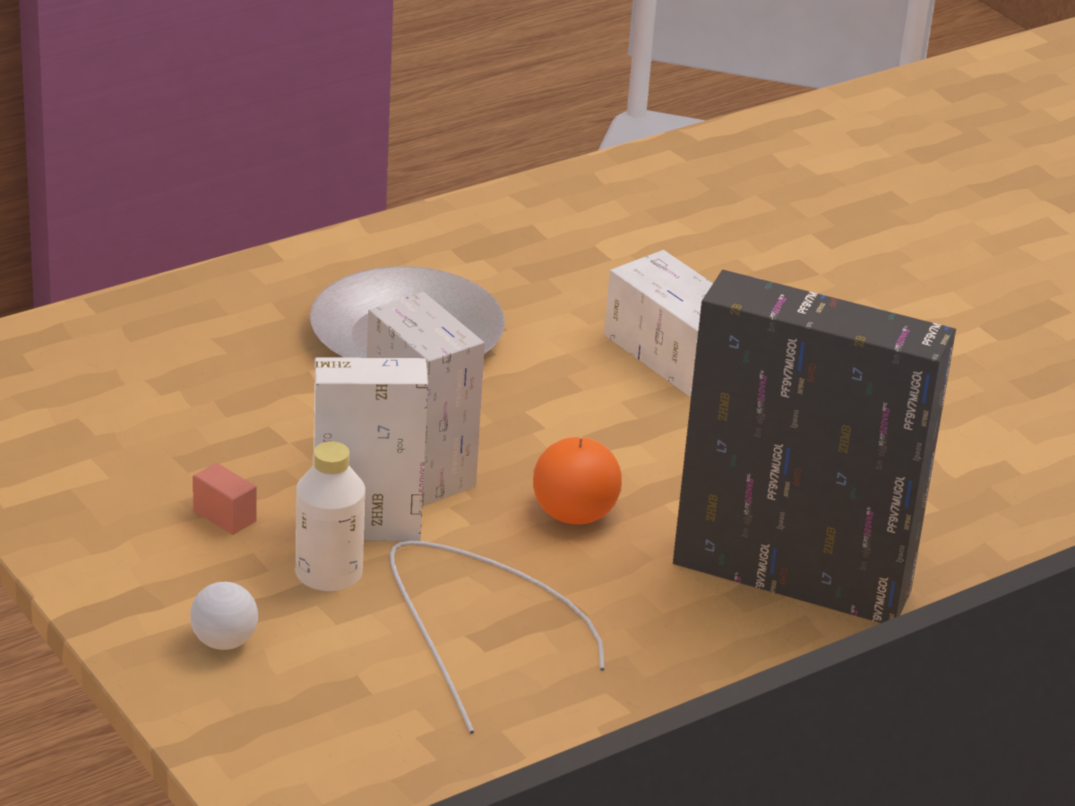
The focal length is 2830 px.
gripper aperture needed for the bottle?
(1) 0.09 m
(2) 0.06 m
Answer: (2)
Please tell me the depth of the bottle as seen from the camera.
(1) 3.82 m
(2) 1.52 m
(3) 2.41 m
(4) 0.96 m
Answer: (3)
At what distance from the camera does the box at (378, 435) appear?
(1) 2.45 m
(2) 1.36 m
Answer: (1)
